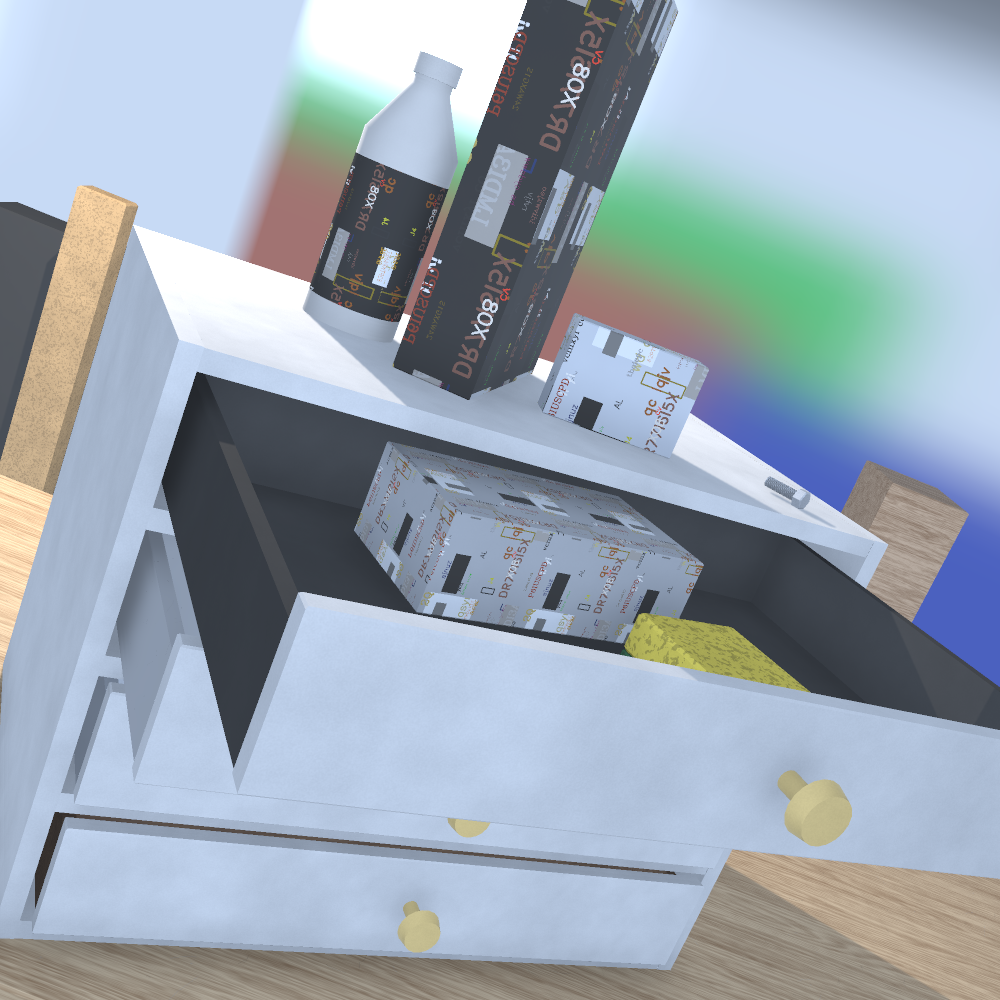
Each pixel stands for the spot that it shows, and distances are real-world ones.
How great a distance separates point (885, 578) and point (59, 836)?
3.197 metres

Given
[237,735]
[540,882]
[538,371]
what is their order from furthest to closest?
[538,371], [540,882], [237,735]

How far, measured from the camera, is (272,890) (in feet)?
2.322

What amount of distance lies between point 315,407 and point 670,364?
23.8 cm

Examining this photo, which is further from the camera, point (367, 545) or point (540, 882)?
point (540, 882)

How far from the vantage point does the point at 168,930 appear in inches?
27.25

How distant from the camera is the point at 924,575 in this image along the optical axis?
137.83 inches

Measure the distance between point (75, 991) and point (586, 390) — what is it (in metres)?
0.472

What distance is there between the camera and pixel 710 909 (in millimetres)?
992

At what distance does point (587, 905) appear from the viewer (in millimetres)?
810

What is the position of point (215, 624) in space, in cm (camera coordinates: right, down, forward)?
(-11.6, 5.1, 47.0)

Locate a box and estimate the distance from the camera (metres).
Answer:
(622, 386), 0.758 metres

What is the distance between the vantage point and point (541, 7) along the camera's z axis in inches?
25.64

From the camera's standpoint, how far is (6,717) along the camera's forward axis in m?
0.831

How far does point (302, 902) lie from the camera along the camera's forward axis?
0.720 metres

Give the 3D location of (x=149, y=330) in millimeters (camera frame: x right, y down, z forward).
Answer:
(-200, -97, 656)

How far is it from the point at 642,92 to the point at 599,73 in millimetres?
178

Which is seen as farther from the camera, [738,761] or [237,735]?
[738,761]
